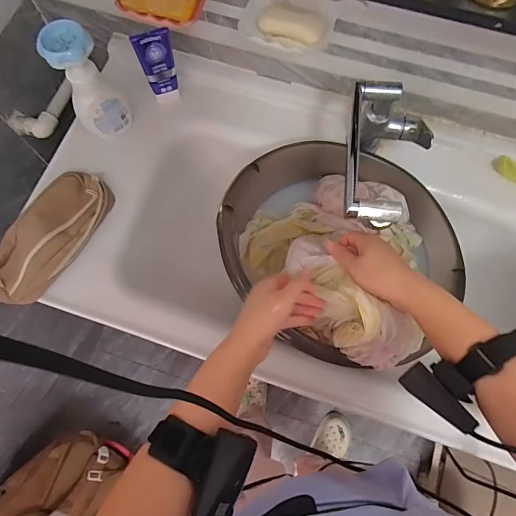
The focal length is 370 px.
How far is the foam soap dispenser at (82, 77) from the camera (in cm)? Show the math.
Endpoints: (50, 22), (118, 134)
True size ≈ 20.8 cm
Size in pixels = √((118 - 50)² + (134 - 22)²) = 131 px
Depth = focal length × true size / size in pixels = 370 × 20.8 / 131 = 58.7 cm
